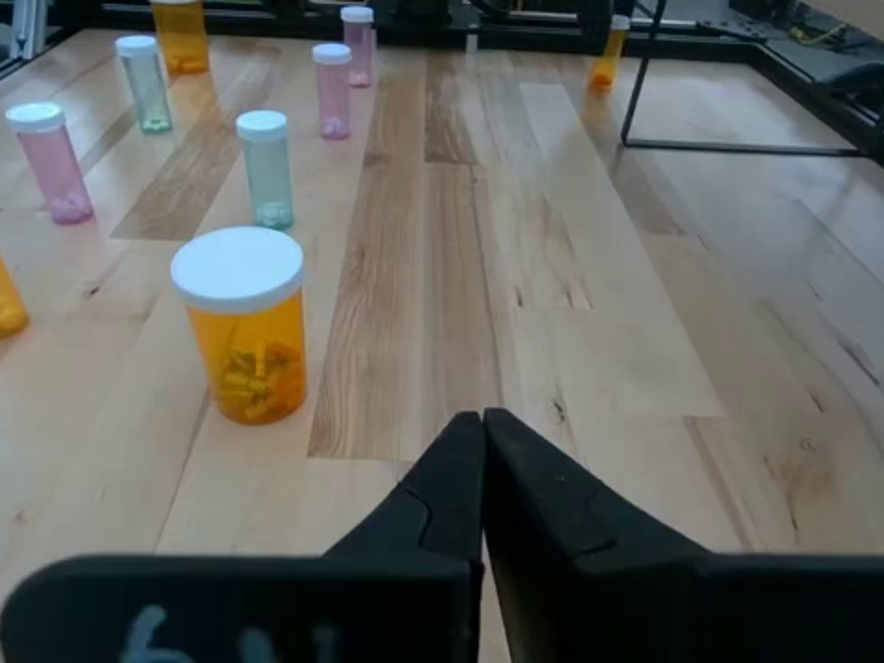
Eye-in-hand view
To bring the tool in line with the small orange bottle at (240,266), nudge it left.
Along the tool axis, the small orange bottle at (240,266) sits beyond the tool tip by 105 millimeters.
